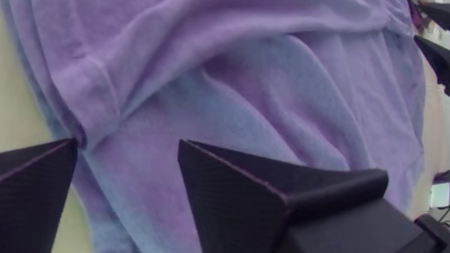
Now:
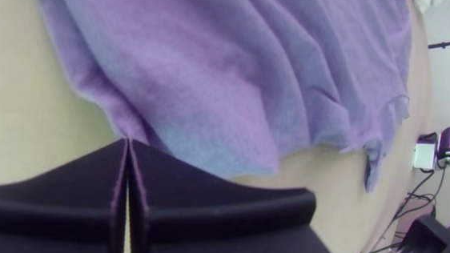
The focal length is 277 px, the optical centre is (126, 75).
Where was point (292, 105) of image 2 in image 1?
hidden
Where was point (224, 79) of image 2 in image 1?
hidden
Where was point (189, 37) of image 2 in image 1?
hidden
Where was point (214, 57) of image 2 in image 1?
hidden
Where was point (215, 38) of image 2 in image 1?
hidden
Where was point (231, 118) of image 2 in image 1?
out of view
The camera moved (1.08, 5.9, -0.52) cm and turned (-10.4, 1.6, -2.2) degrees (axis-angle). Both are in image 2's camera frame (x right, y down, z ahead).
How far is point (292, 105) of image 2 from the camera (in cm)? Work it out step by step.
Same point in image 1: hidden, so can't triangulate
Depth ≈ 16.2 cm
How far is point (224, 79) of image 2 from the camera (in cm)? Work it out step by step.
Same point in image 1: hidden, so can't triangulate
Depth ≈ 14.5 cm
